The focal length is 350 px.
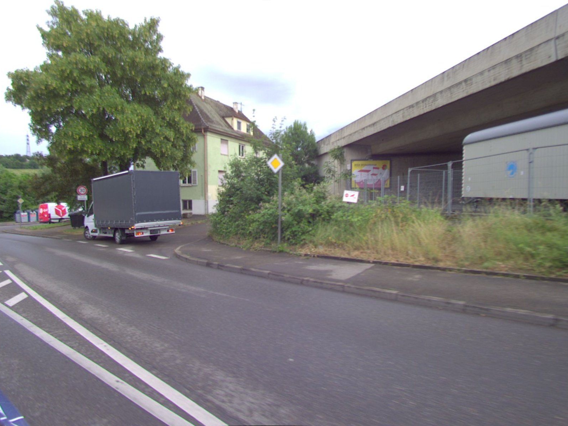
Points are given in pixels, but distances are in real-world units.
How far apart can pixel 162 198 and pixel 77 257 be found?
14.6 feet

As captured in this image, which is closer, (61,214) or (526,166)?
(526,166)

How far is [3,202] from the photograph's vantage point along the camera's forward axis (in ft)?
180

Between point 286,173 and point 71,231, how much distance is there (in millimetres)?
22565

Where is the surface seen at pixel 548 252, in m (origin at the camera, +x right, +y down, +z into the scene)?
(4.64, 0.68, 6.45)

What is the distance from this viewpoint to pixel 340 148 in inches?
1402

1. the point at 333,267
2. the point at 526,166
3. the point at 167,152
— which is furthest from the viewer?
the point at 167,152

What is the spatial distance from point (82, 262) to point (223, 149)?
75.3ft

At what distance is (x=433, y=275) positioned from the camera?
6884mm

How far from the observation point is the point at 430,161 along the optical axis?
34.0 metres

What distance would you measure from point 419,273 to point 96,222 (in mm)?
16400

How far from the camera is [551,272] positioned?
6.14 m

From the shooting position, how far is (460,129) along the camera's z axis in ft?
72.5

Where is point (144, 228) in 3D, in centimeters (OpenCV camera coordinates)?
(-611, 66, 1521)

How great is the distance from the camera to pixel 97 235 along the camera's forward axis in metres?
18.3

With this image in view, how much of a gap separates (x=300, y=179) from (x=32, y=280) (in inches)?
354

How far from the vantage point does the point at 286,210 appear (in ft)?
38.5

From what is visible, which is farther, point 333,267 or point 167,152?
point 167,152

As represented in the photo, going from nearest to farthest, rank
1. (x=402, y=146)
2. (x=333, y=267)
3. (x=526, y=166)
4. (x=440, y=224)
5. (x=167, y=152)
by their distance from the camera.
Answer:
(x=333, y=267) → (x=440, y=224) → (x=526, y=166) → (x=167, y=152) → (x=402, y=146)

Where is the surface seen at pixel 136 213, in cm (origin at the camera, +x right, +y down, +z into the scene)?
(-634, 0, 1495)

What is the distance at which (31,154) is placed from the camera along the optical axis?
2447 centimetres

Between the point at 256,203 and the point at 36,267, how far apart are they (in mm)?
7240

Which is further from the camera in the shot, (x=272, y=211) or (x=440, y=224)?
(x=272, y=211)
